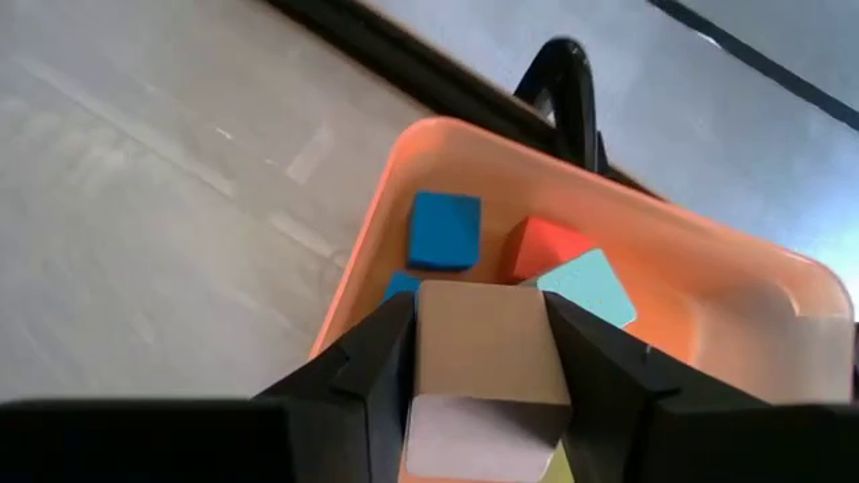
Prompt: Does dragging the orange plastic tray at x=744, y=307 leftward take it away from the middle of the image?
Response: no

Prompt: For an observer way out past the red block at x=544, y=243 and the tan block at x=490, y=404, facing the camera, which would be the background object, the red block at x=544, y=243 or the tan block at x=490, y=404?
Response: the tan block

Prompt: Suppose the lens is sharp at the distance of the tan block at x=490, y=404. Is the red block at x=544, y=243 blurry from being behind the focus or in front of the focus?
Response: behind the focus

